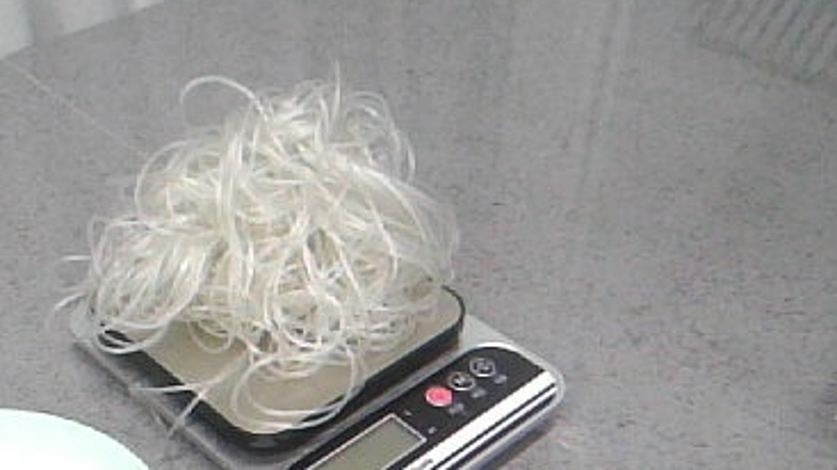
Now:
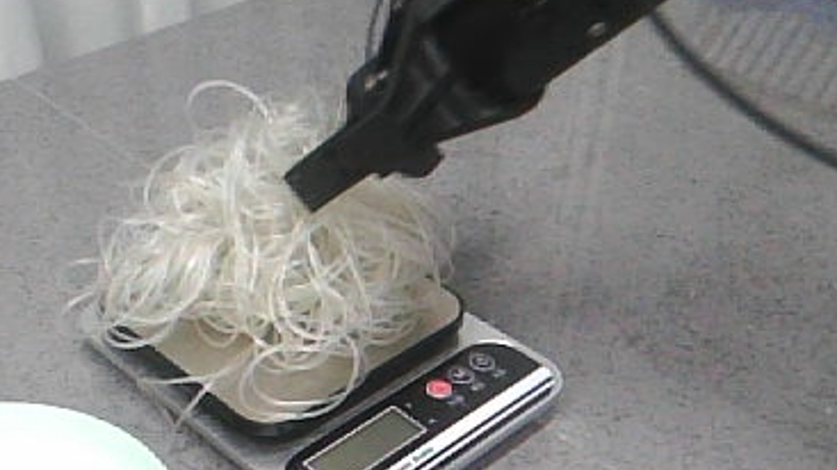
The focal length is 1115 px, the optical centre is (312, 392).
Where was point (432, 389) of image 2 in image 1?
[431, 396]
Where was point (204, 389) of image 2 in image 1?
[197, 397]
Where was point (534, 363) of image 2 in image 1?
[537, 368]
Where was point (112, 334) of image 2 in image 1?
[103, 338]
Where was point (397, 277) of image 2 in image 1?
[396, 280]
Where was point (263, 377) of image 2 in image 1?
[257, 385]
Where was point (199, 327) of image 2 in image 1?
[192, 331]
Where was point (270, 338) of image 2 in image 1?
[265, 346]
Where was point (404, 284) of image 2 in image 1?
[403, 286]
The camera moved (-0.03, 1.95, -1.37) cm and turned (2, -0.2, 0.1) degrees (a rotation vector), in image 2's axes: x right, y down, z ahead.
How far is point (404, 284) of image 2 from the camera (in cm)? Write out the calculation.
Same point in image 1: (403, 286)
Lens distortion: small
Without the rotation = (403, 286) rotated by (-2, 0.2, -0.1) degrees = (407, 325)
Parallax in y = 325 - 284 = 41 px
Pixels from centre = 325 - 392 = -67 px
Depth = (focal length * move down - pixels from centre * move ahead) / parallax = (1115 * 1.95 - (-67) * (-1.37)) / 41 = (2174.25 - 91.79) / 41 = 2082.46 / 41 = 50.8 cm
